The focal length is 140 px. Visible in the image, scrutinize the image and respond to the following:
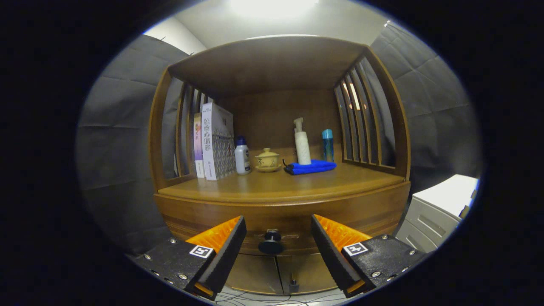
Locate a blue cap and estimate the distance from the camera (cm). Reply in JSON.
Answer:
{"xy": [241, 140], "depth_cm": 42.1}

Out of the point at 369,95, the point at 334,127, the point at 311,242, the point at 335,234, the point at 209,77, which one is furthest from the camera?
the point at 334,127

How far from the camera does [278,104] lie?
53.4cm

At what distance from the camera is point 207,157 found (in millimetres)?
343

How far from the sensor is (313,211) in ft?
0.637

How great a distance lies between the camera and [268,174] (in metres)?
0.406

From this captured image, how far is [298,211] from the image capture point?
196 millimetres

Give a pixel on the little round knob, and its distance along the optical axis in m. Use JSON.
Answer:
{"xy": [270, 243], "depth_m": 0.160}

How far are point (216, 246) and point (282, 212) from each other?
0.130m

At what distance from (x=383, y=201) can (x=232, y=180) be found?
348 mm

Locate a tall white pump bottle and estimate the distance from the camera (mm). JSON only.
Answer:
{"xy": [302, 143], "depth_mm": 457}

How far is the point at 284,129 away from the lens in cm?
53.9

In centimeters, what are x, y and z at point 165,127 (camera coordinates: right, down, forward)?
(-73.7, -23.7, 68.8)

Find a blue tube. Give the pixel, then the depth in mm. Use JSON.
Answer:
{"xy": [327, 144], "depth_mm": 442}

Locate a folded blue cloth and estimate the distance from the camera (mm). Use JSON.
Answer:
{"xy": [310, 167], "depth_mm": 378}

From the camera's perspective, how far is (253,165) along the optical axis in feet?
1.730

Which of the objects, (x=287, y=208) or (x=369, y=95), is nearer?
(x=287, y=208)

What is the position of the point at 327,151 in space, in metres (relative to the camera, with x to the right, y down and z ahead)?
(0.175, -0.028, 0.451)

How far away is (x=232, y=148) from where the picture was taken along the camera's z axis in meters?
0.480

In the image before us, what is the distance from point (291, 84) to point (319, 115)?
0.185m

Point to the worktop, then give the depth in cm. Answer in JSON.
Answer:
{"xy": [272, 185], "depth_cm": 28.9}

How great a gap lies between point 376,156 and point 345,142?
21.8 centimetres
